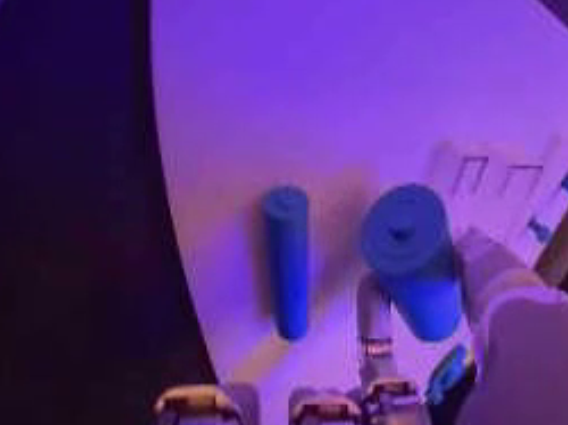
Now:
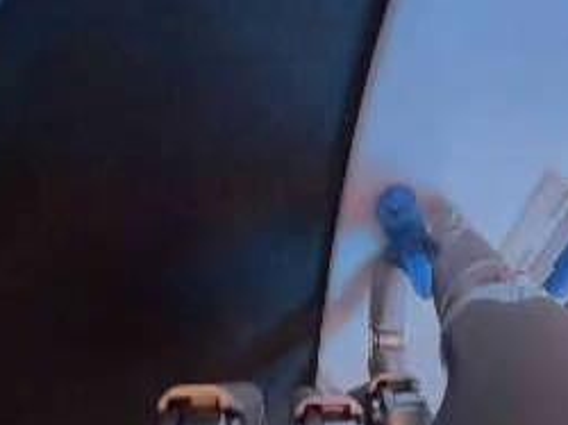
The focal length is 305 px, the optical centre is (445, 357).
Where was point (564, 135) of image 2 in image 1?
[447, 105]
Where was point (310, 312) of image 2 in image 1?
[199, 374]
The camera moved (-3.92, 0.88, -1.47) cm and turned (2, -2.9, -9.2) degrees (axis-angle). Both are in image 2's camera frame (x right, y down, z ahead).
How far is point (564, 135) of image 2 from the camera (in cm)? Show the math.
In image 1: (447, 105)
Lens distortion: too large to triangulate
Depth by eye ≈ 13.0 cm
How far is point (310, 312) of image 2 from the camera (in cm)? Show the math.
In image 1: (199, 374)
Lens distortion: too large to triangulate
Depth by eye ≈ 12.2 cm
